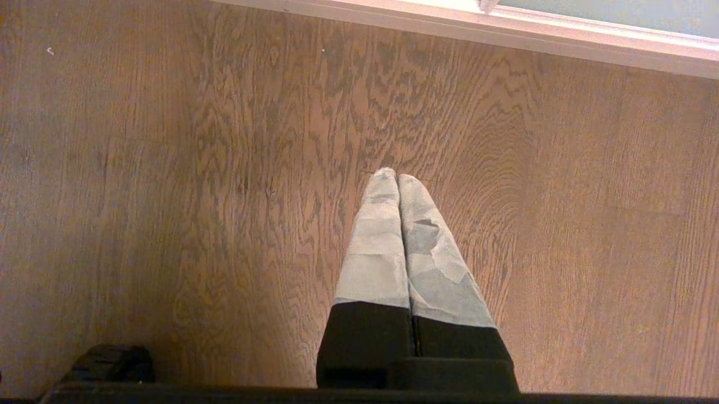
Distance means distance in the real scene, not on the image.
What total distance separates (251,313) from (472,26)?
1.776ft

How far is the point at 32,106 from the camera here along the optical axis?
21.27 inches

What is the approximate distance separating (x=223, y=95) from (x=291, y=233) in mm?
233

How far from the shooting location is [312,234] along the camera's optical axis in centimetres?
56.3

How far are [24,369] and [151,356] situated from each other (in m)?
0.200

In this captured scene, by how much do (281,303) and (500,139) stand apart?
0.425m

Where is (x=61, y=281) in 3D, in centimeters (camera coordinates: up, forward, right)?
(-12.3, 55.9, -46.8)

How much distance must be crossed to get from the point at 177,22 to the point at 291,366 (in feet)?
1.829

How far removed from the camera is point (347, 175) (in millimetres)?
557

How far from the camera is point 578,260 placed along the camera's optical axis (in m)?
0.575

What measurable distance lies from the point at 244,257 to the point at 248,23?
354 mm

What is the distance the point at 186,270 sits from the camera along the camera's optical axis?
56.2 cm

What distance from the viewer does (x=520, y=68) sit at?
547 millimetres

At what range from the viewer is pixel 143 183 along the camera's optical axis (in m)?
0.552

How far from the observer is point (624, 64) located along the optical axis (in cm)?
54.6

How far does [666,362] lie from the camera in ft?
1.947

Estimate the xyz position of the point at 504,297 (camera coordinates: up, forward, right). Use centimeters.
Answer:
(-15.1, 57.7, 22.8)

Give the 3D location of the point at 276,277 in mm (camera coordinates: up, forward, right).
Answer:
(-116, 566, -133)
